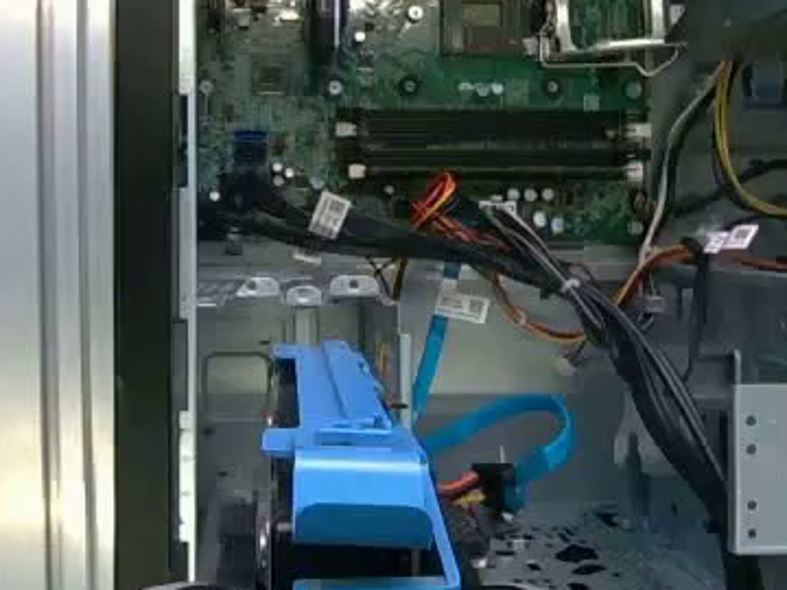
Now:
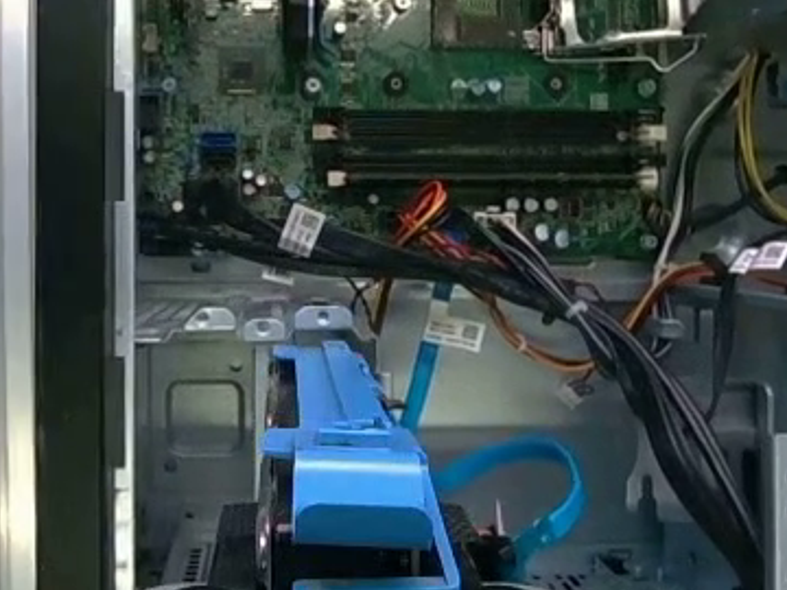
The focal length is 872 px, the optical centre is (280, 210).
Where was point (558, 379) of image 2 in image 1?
[554, 350]
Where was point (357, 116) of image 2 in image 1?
[375, 116]
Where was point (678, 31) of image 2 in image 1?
[661, 40]
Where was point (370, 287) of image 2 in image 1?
[388, 266]
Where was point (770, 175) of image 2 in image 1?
[744, 168]
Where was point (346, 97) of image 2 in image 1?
[364, 98]
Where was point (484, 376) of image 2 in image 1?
[487, 347]
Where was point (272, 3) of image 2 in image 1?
[298, 14]
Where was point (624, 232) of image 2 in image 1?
[613, 219]
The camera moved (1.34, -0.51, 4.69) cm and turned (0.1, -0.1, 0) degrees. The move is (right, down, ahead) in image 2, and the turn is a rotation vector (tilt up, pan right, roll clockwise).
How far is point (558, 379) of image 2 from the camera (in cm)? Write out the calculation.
Same point in image 1: (554, 350)
Lens distortion: small
With the camera's turn undone = (554, 350) rotated by (-0.1, 0.1, 0) degrees = (556, 352)
Shift in y = 352 - 379 = -27 px
Pixels from centre = 352 - 210 = 142 px
Depth = (focal length * move down - pixels from centre * move ahead) / shift = (872 * (-0.51) - 142 * 4.69) / (-27) = (-444.72 - 665.98) / (-27) = -1110.7 / (-27) = 41.1 cm
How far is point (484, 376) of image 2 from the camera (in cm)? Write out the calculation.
Same point in image 1: (487, 347)
Lens distortion: small
With the camera's turn undone = (487, 347) rotated by (-0.1, 0.1, 0) degrees = (489, 349)
Shift in y = 349 - 376 = -27 px
Pixels from centre = 349 - 210 = 139 px
Depth = (focal length * move down - pixels from centre * move ahead) / shift = (872 * (-0.51) - 139 * 4.69) / (-27) = (-444.72 - 651.91) / (-27) = -1096.63 / (-27) = 40.6 cm
